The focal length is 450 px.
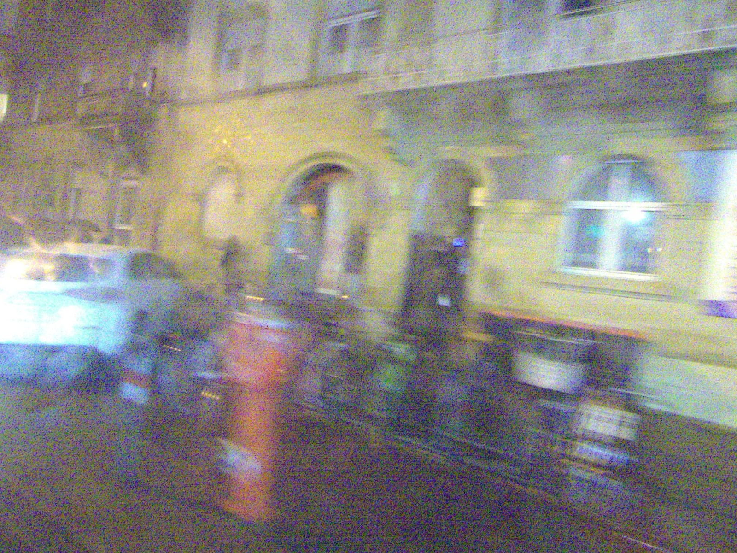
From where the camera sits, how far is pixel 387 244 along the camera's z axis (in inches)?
359

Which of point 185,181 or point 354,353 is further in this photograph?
point 185,181

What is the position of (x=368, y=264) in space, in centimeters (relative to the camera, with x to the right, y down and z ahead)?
(-1, -22, 932)

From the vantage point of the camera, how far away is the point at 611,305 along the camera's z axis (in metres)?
6.93

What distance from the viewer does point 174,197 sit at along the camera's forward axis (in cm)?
1288

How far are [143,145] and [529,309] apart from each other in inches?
462

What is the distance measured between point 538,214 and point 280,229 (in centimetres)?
593

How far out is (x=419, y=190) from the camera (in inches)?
359

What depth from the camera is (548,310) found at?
7437 mm

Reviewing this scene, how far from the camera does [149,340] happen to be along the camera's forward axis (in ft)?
19.5

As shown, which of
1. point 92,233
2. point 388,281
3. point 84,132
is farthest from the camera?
point 92,233

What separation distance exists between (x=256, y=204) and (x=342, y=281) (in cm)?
295

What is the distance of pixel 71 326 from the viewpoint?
478 centimetres

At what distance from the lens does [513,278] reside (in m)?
7.72

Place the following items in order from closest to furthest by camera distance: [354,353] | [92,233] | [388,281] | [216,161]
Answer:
[354,353], [388,281], [216,161], [92,233]

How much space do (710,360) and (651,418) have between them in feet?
3.59

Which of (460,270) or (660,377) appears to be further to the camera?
(460,270)

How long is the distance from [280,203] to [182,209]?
3622mm

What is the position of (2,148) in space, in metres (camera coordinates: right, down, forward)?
(-15.28, -5.13, 19.02)

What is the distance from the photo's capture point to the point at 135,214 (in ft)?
50.4

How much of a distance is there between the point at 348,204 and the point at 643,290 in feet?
19.5

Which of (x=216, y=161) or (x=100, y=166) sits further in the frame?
(x=100, y=166)

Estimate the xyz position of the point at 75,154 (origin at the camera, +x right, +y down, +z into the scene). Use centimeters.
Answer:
(-1045, -418, 1622)
